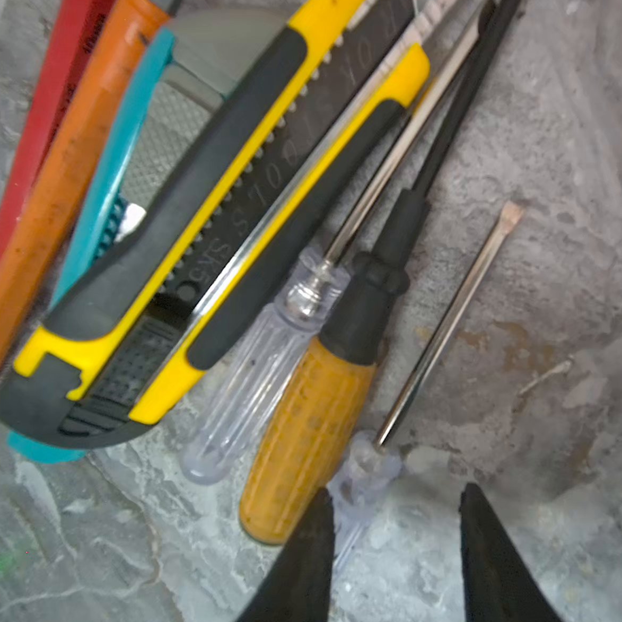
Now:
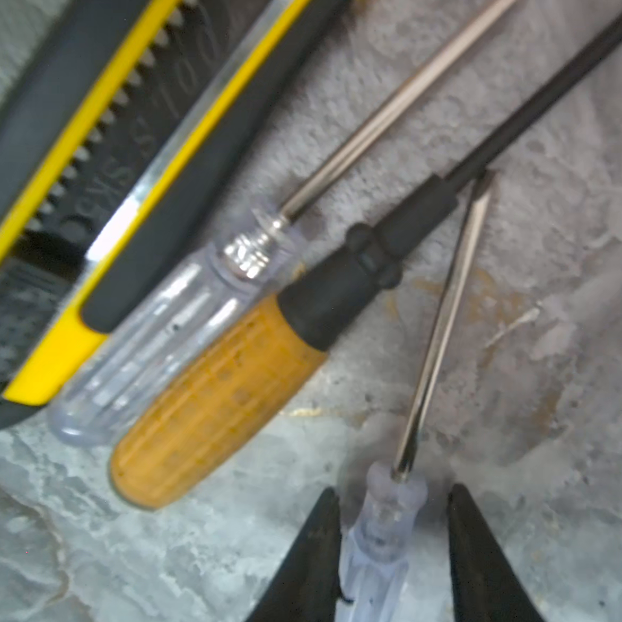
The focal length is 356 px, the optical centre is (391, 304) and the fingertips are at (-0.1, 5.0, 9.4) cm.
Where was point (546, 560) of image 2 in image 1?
[580, 601]
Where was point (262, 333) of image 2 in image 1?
[314, 367]
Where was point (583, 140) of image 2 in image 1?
[611, 212]
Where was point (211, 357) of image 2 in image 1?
[285, 400]
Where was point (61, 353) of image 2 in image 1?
[171, 384]
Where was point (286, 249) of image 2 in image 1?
[335, 287]
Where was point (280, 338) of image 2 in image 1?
[328, 365]
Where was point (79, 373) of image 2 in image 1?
[189, 408]
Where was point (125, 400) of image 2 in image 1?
[227, 439]
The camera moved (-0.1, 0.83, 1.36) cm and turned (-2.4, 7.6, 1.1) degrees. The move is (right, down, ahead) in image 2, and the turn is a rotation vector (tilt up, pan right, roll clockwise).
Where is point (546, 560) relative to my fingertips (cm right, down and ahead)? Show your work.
Match in image 1: (580, 601)
Lens distortion: small
With the camera's turn undone = (580, 601) rotated by (2.4, -7.6, -1.1) degrees = (523, 558)
Disparity in x = 523 - 546 = -23 px
Pixels from centre = 523 - 391 = 132 px
Depth = (focal length * move right - pixels from centre * move ahead) / disparity = (356 * (-0.1) - 132 * 1.36) / (-23) = (-35.6 - 179.52) / (-23) = -215.12 / (-23) = 9.4 cm
Right of the camera ~ 4.1 cm
Down from the camera ~ 6.4 cm
From the fingertips = (right, down, depth) - fingertips = (4.1, 6.4, 9.4) - (-0.1, 5.0, 9.4) = (4.2, 1.4, 0.0) cm
Is that point where the fingertips would close? maybe
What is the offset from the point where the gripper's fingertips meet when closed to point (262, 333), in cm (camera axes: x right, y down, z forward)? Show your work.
Match in image 1: (314, 367)
Lens distortion: small, but non-square pixels can throw off triangulation
Estimated depth ~ 7.5 cm
Right of the camera = (x - centre x) * depth / focal length = (262 - 391) * 7.5 / 356 = -2.7 cm
Down from the camera = (y - centre y) * depth / focal length = (333 - 304) * 7.5 / 356 = 0.6 cm
From the fingertips = (right, down, depth) - fingertips = (-2.7, 0.6, 7.5) - (-0.1, 5.0, 9.4) = (-2.6, -4.4, -1.9) cm
Is that point where the fingertips would close? no
